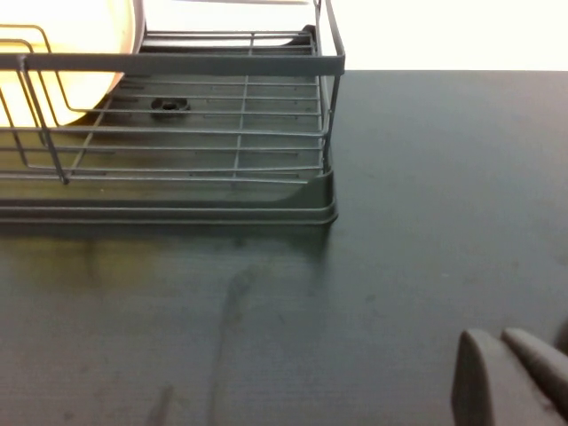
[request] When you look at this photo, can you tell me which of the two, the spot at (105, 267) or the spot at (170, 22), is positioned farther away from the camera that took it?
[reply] The spot at (170, 22).
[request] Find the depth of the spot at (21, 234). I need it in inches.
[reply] 15.8 inches.
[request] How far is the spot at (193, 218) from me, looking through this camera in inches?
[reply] 16.6 inches.
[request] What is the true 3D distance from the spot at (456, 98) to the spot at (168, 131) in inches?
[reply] 11.8 inches.
